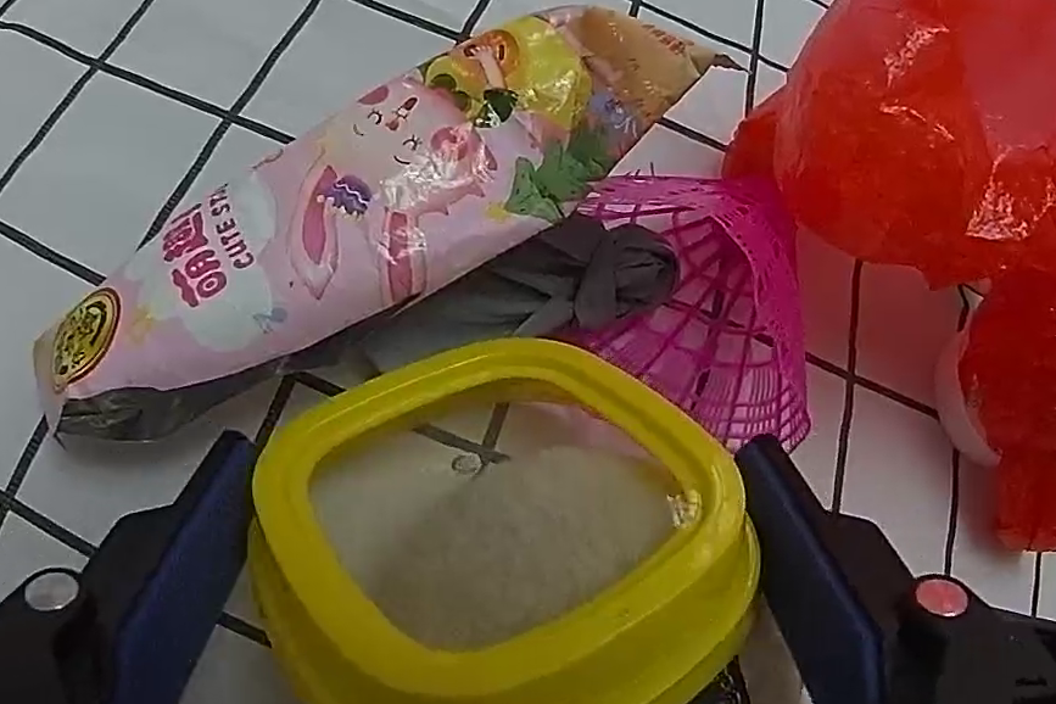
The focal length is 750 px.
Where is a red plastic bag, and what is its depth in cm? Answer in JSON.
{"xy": [976, 116], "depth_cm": 10.4}
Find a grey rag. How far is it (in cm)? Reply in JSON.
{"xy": [598, 274], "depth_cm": 14.1}
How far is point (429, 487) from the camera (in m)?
0.11
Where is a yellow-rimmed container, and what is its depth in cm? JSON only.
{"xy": [501, 566], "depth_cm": 9.3}
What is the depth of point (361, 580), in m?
0.09
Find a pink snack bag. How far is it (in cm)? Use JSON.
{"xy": [367, 213], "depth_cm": 11.3}
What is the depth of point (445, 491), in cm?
10.5
